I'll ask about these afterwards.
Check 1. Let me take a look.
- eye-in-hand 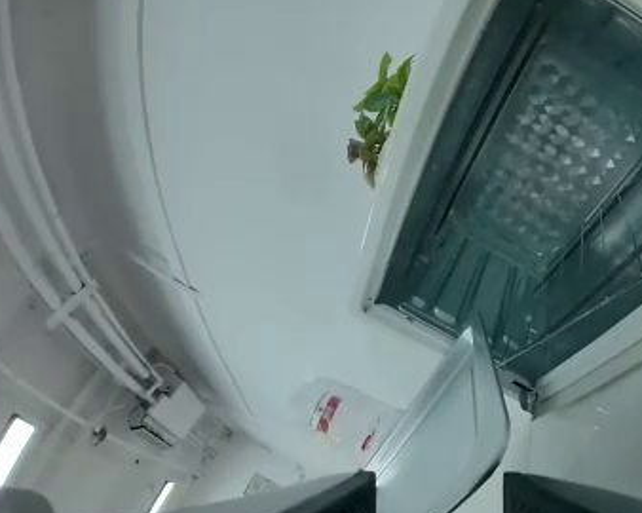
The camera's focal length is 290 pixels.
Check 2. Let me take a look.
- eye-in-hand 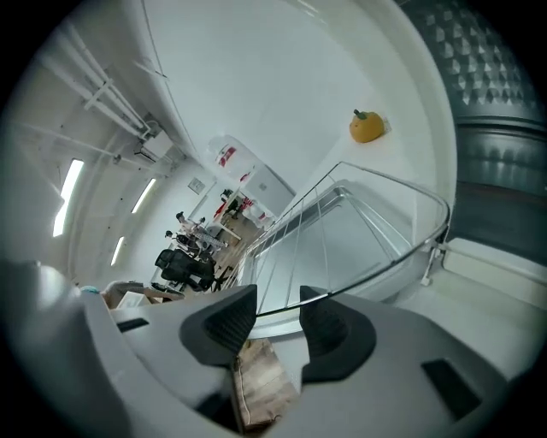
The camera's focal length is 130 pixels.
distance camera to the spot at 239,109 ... 0.642 metres
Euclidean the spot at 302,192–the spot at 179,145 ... 4.497 metres
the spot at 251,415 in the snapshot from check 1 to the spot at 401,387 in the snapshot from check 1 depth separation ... 1.891 metres
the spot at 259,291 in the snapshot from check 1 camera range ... 1.329 metres
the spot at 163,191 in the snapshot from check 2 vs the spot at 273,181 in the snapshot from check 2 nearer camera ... the spot at 273,181 in the snapshot from check 2
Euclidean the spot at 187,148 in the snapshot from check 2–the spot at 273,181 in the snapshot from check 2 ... 3.208 metres
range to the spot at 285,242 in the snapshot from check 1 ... 1.031 metres
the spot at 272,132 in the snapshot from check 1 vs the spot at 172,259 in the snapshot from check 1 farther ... the spot at 172,259 in the snapshot from check 1
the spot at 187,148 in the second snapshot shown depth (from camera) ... 2.762 metres
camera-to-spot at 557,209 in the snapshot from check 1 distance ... 0.337 metres
